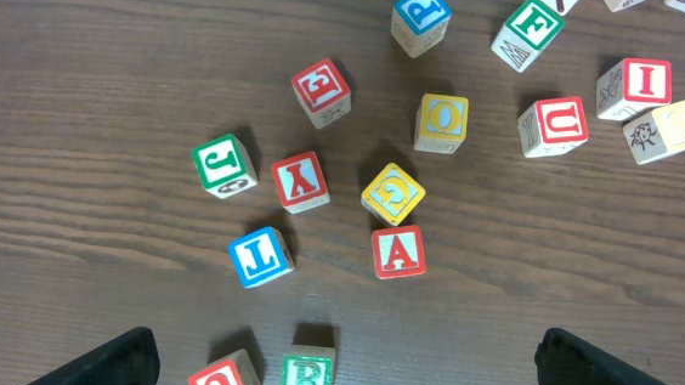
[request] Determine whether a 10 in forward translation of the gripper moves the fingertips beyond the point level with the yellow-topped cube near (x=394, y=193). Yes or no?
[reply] Yes
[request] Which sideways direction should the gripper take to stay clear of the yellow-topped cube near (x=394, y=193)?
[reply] Left
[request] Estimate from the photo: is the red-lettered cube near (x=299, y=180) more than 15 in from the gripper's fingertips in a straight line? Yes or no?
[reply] No
